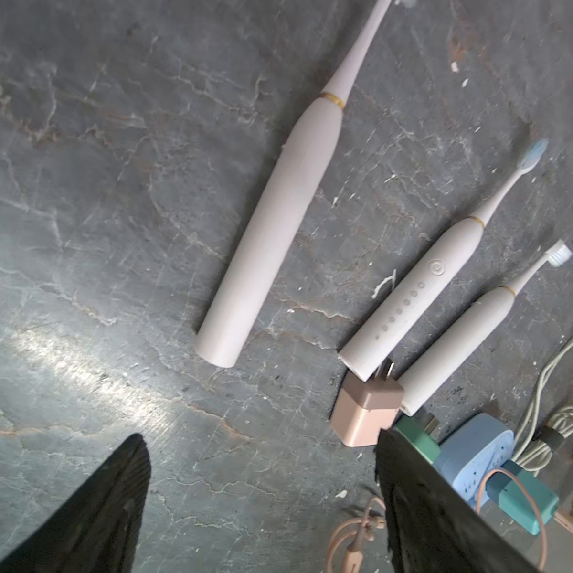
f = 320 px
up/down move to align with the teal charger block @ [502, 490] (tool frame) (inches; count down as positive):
9.6
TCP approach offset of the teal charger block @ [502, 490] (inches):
5.3
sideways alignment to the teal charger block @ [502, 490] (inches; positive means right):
9.5
